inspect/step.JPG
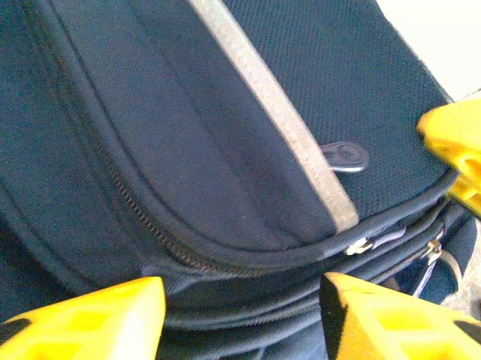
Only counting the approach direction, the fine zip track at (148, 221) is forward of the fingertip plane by 1.4cm.
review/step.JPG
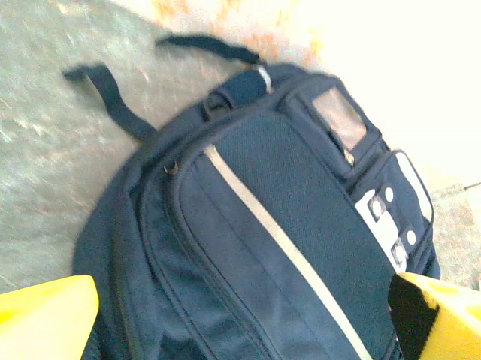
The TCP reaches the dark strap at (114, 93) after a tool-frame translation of 13.4cm left, 2.0cm up and 24.6cm forward.
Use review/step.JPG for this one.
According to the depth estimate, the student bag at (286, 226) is 24.1cm from the camera.
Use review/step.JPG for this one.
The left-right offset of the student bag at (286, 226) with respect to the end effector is 3.7cm right.
